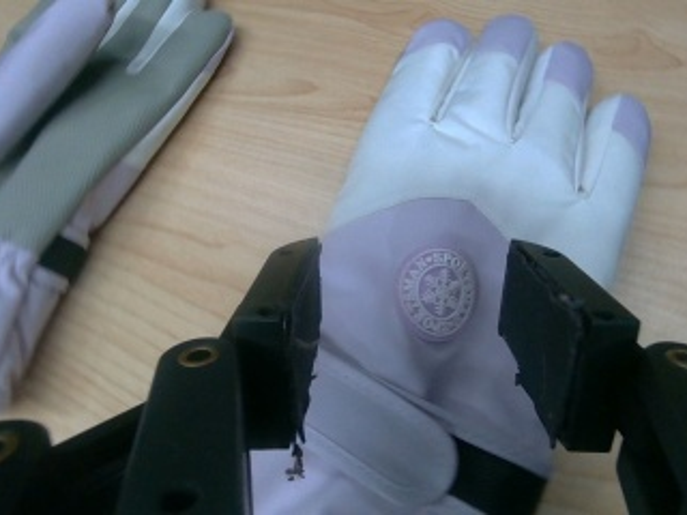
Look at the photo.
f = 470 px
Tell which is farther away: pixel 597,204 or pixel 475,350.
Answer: Pixel 597,204
